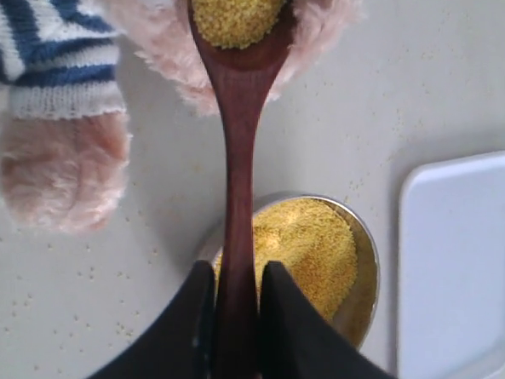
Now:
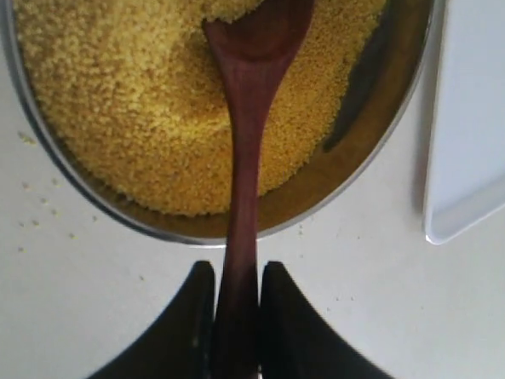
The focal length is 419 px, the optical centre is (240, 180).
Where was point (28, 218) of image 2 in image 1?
out of view
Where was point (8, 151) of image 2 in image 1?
hidden
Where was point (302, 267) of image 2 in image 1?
out of view
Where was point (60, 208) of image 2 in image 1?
out of view
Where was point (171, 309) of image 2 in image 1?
on the gripper
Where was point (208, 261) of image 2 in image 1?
on the gripper
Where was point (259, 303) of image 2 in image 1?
on the gripper
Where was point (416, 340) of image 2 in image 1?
out of view
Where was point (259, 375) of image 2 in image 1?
moved
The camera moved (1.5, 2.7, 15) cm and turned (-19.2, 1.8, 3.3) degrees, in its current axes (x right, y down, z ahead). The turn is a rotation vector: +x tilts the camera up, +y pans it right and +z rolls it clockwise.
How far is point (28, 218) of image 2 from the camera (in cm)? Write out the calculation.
In image 1: out of view, so can't triangulate
Estimated depth ≈ 17.0 cm
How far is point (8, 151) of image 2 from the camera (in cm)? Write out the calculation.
In image 1: hidden, so can't triangulate
Estimated depth ≈ 15.6 cm
